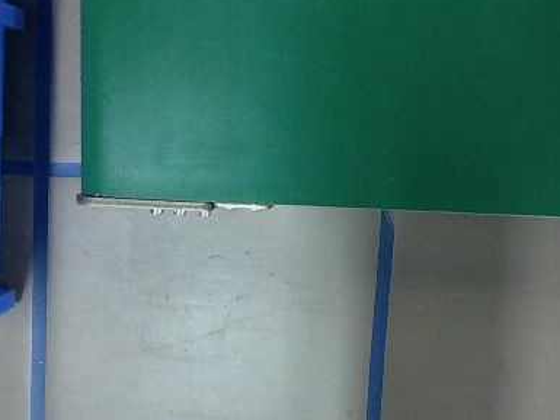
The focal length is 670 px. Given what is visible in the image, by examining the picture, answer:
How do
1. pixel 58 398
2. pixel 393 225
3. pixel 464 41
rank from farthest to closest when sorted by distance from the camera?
pixel 58 398
pixel 393 225
pixel 464 41

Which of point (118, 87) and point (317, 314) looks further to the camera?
point (317, 314)

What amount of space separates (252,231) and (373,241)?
0.08 meters

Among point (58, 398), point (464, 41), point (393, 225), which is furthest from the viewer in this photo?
point (58, 398)

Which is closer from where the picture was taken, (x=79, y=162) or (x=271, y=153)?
(x=271, y=153)

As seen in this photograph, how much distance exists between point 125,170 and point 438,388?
26.2 cm

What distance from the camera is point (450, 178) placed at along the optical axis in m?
0.39

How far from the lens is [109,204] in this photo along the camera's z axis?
0.41 metres

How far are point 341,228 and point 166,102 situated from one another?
14.8 cm

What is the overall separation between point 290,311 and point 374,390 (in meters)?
0.08

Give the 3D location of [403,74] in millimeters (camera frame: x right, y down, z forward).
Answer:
(71, -78, 383)

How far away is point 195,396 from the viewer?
1.610 feet

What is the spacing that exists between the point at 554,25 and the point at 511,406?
0.874ft

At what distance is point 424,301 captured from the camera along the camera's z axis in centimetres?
46.7

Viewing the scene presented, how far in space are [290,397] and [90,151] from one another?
0.22m

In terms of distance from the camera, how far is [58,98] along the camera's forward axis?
0.47 meters

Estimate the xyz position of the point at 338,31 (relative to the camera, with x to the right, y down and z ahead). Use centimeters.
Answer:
(3.3, -10.2, 38.4)

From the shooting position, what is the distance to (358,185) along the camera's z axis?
392mm

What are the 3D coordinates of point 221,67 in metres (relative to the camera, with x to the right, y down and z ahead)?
(-0.033, -0.082, 0.392)

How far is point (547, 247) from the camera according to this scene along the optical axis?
0.45 m

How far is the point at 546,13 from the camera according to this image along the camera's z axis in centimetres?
37.1

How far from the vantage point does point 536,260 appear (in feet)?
1.50
